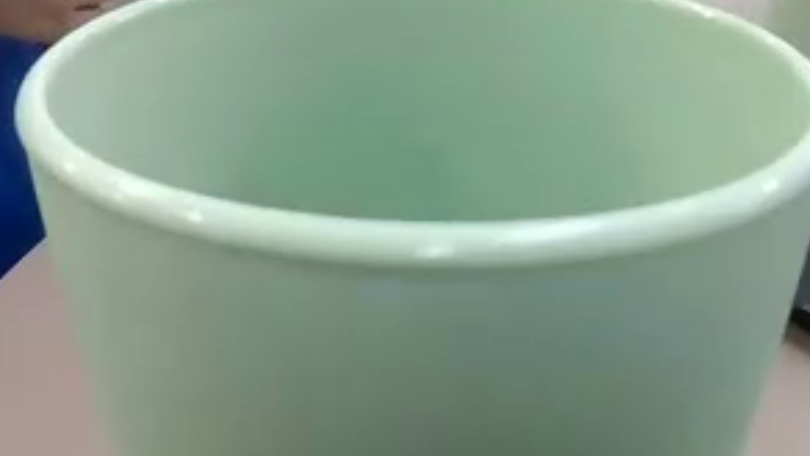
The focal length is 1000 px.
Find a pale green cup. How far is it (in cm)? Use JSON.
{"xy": [429, 247], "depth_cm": 6.2}
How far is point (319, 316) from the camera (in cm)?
6.4
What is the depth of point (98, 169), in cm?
6.9
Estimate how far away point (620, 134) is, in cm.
11.8
